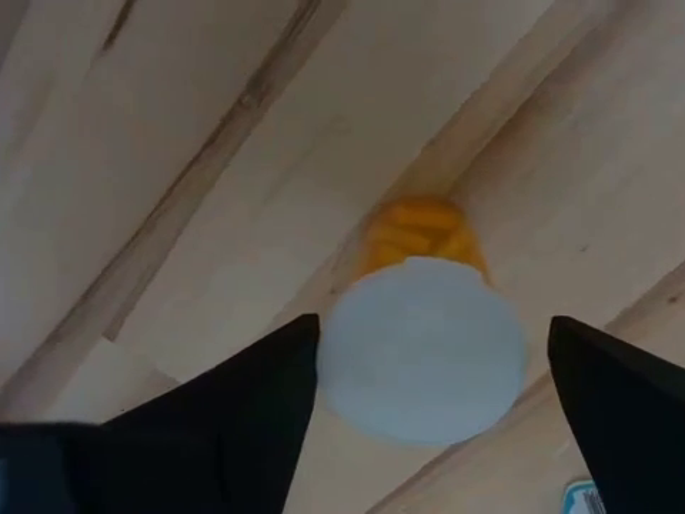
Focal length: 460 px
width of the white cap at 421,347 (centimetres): 4
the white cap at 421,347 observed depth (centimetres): 9
